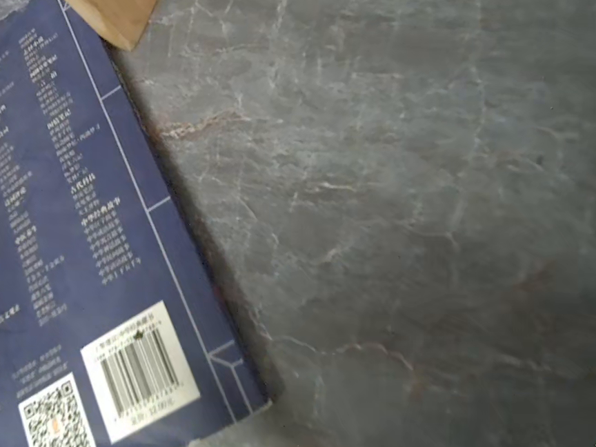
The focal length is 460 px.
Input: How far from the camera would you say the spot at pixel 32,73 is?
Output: About 6.9 in.
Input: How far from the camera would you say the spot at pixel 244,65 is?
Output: About 6.5 in.
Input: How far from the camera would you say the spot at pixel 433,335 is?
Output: About 5.3 in.
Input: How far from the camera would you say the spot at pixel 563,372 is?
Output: About 5.1 in.
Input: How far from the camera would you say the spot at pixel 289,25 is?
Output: About 6.5 in.
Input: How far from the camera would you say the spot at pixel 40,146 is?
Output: About 6.5 in.
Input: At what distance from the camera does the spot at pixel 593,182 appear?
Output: It's roughly 5.4 in from the lens.
